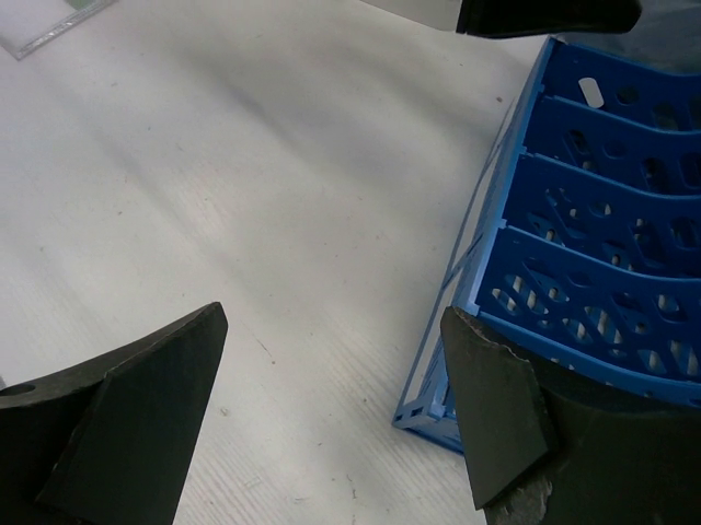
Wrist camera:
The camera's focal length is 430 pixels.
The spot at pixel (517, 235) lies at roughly 22.2 cm from the camera.
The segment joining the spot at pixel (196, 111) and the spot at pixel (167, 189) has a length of 8.8 cm.
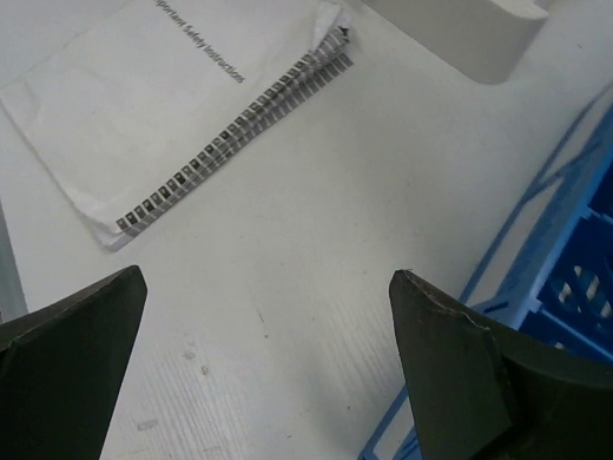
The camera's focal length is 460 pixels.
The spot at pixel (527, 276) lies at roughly 21.8 cm from the camera.
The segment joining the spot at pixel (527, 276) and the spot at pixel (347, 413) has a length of 15.5 cm.
